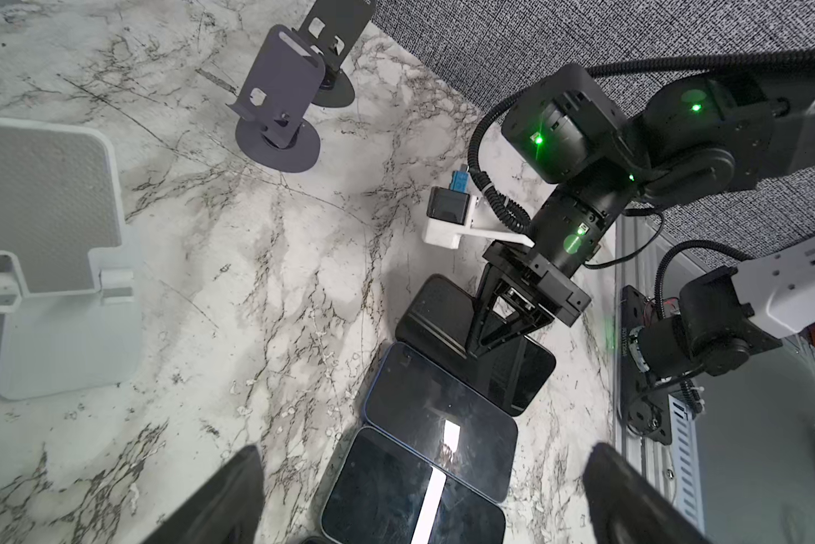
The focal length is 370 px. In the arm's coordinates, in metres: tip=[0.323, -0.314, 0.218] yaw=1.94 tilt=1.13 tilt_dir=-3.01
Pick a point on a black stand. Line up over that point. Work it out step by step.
Black stand: pixel (343, 6)
Where the gripper would land: (280, 511)
Error right in the image ≈ -0.035 m (measured parallel to the ground, though from here the point appears right of the landing spot)
Error up in the image ≈ 0.421 m
Image right, in the arm's axes = (cos(yaw), sin(yaw)) = (cos(1.94), sin(1.94)) = (-0.361, 0.933)
Image up, in the arm's axes = (-sin(yaw), cos(yaw)) = (-0.933, -0.361)
Move = error right * image right + error up * image up = -0.035 * (-0.361, 0.933) + 0.421 * (-0.933, -0.361) = (-0.380, -0.185) m
New position = tip + move = (0.323, -0.314) + (-0.380, -0.185) = (-0.057, -0.499) m
Length of the move = sqrt((-0.380)^2 + (-0.185)^2) = 0.423 m
Lined up already (within 0.02 m)? 0.423 >= 0.02, so no
